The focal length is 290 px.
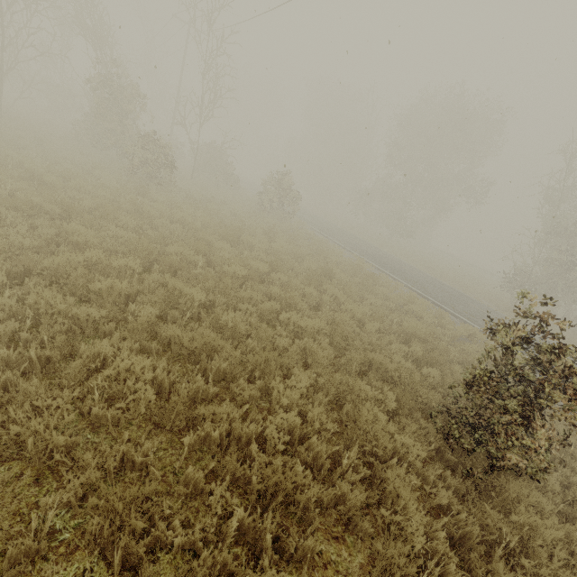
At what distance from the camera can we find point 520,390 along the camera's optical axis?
394cm

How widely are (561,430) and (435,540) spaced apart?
16.8 ft

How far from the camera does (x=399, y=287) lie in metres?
15.1

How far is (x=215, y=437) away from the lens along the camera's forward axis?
3576mm

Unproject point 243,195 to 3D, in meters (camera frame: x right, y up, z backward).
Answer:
(-3.74, 7.82, -24.17)

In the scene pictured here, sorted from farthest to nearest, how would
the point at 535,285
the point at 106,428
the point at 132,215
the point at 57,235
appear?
the point at 535,285 → the point at 132,215 → the point at 57,235 → the point at 106,428

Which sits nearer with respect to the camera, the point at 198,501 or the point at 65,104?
the point at 198,501

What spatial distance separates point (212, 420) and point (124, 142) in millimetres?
18818

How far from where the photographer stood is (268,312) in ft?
22.6

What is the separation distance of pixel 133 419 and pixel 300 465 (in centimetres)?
218

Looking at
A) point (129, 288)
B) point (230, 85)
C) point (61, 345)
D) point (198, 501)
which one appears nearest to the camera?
point (198, 501)

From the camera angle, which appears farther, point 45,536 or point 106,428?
point 106,428

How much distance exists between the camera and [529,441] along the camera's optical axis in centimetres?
401

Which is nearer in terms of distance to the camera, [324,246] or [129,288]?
[129,288]

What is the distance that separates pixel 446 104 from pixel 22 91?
114 ft

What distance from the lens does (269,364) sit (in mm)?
5160

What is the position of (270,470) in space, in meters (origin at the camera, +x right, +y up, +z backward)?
(-0.20, -1.97, -3.13)

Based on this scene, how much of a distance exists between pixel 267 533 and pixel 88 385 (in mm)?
2744

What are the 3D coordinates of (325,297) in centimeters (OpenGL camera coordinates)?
(113, -29, -875)

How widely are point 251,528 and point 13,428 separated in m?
2.42

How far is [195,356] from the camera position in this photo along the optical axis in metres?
4.83
